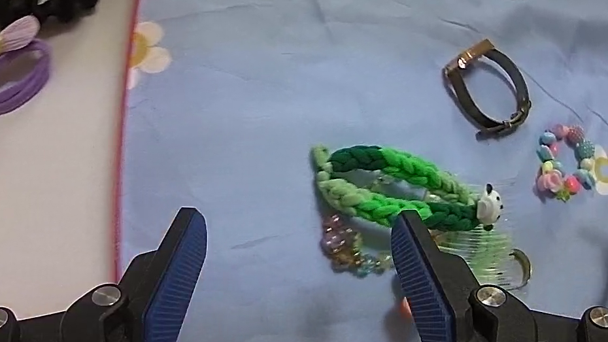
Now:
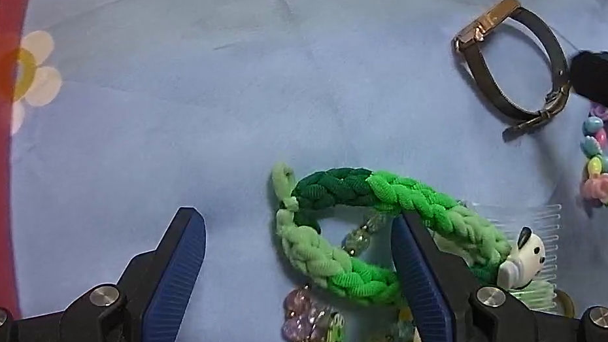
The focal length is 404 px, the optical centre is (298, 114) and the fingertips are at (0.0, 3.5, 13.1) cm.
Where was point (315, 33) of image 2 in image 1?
[349, 52]
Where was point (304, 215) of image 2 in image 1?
[336, 173]
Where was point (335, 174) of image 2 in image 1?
[357, 147]
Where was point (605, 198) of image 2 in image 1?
[554, 188]
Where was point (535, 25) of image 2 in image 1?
[505, 63]
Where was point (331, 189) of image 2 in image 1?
[355, 155]
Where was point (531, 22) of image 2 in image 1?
[502, 61]
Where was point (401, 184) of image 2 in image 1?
[403, 154]
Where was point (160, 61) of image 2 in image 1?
[243, 56]
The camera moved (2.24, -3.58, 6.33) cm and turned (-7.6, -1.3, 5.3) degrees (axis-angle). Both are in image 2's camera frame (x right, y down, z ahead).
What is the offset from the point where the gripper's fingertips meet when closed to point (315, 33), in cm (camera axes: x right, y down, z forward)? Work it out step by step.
Match in image 1: (349, 52)
Lens distortion: small
Without the rotation = (349, 52) rotated by (7.6, 1.3, -5.3) degrees = (351, -10)
Shift in y = -10 - 33 = -43 px
Pixels from centre = -10 - 114 = -124 px
Depth = (focal length · move down - pixels from centre · move ahead) / shift = (404 · (-3.58) - (-124) · 6.33) / (-43) = (-1446.32 - (-784.92)) / (-43) = -661.4 / (-43) = 15.4 cm
Right of the camera = (x - centre x) · depth / focal length = (315 - 298) · 15.4 / 404 = 0.6 cm
Down from the camera = (y - centre y) · depth / focal length = (33 - 114) · 15.4 / 404 = -3.1 cm
From the fingertips = (right, down, depth) - fingertips = (0.6, -3.1, 15.4) - (0.0, 3.5, 13.1) = (0.6, -6.6, 2.3) cm
Would the fingertips close on that exact spot? no
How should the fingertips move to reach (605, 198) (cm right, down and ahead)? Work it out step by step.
Match in image 1: (554, 188)
Lens distortion: too large to triangulate
Estimated depth ≈ 14.3 cm
Right of the camera ≈ 14.1 cm
Down from the camera ≈ 3.9 cm
From the fingertips = (right, down, depth) - fingertips = (14.1, 3.9, 14.3) - (0.0, 3.5, 13.1) = (14.1, 0.4, 1.2) cm
Would the fingertips close on that exact spot? no
